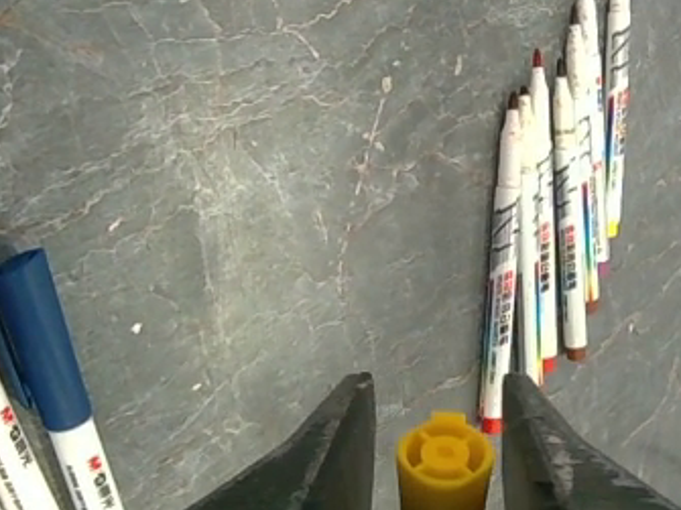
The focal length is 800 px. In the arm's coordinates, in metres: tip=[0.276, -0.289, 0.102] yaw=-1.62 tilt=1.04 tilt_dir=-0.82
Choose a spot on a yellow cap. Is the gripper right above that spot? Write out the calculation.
Yellow cap: pixel (446, 458)
Spot straight below the gripper: (164, 313)
Gap right in the image ≈ -0.033 m (measured parallel to the ground, though from here the point appears right of the landing spot)
Gap up in the image ≈ 0.006 m (measured parallel to the ground, though from here the point appears below the landing spot)
Image right, in the arm's axes = (cos(yaw), sin(yaw)) = (cos(-1.62), sin(-1.62)) = (-0.049, -0.999)
Image up, in the arm's axes = (-sin(yaw), cos(yaw)) = (0.999, -0.049)
Move = gap right × image right + gap up × image up = -0.033 × (-0.049, -0.999) + 0.006 × (0.999, -0.049) = (0.008, 0.033) m
Target = tip + move = (0.276, -0.289) + (0.008, 0.033) = (0.284, -0.256) m
Length of the move = √(0.008² + 0.033²) = 0.034 m
Lined up (within 0.02 m)? 0.034 ≥ 0.02, so no
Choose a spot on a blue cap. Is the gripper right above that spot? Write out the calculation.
Blue cap: pixel (35, 348)
Spot straight below the gripper: (164, 313)
Gap right in the image ≈ -0.037 m
Gap up in the image ≈ 0.001 m
Image right, in the arm's axes = (cos(yaw), sin(yaw)) = (cos(-1.62), sin(-1.62)) = (-0.049, -0.999)
Image up, in the arm's axes = (-sin(yaw), cos(yaw)) = (0.999, -0.049)
Move = gap right × image right + gap up × image up = -0.037 × (-0.049, -0.999) + 0.001 × (0.999, -0.049) = (0.003, 0.037) m
Target = tip + move = (0.276, -0.289) + (0.003, 0.037) = (0.279, -0.252) m
Length of the move = √(0.003² + 0.037²) = 0.037 m
Lined up (within 0.02 m)? 0.037 ≥ 0.02, so no
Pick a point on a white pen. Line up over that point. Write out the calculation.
White pen: pixel (501, 305)
Spot straight below the gripper: (164, 313)
Gap right in the image ≈ 0.139 m
Gap up in the image ≈ -0.023 m
Image right, in the arm's axes = (cos(yaw), sin(yaw)) = (cos(-1.62), sin(-1.62)) = (-0.049, -0.999)
Image up, in the arm's axes = (-sin(yaw), cos(yaw)) = (0.999, -0.049)
Move = gap right × image right + gap up × image up = 0.139 × (-0.049, -0.999) + (-0.023) × (0.999, -0.049) = (-0.030, -0.138) m
Target = tip + move = (0.276, -0.289) + (-0.030, -0.138) = (0.246, -0.427) m
Length of the move = √((-0.030)² + (-0.138)²) = 0.141 m
Lined up before moving (within 0.02 m)? 0.141 ≥ 0.02, so no
